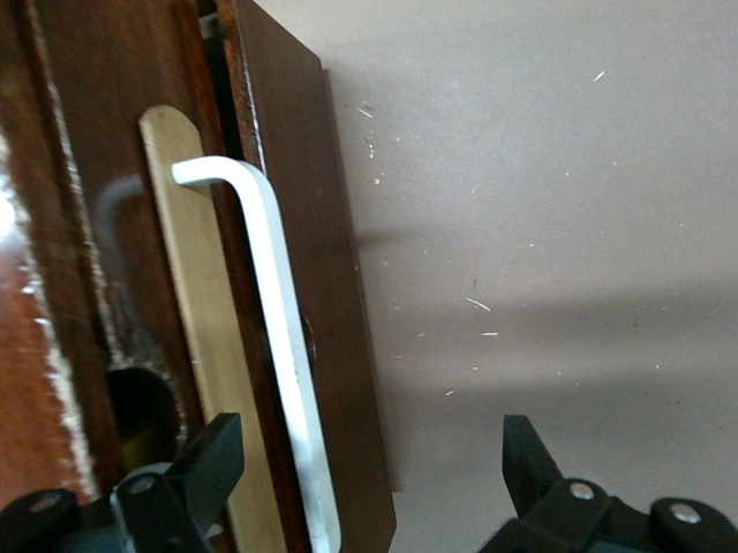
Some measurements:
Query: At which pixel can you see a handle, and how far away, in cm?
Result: (277, 289), 15.4 centimetres
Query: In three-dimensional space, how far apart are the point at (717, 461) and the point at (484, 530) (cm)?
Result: 14.9 centimetres
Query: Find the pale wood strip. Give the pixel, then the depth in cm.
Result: (203, 298), 15.5 centimetres
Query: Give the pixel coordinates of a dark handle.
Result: No dark handle in view, so I can't say.
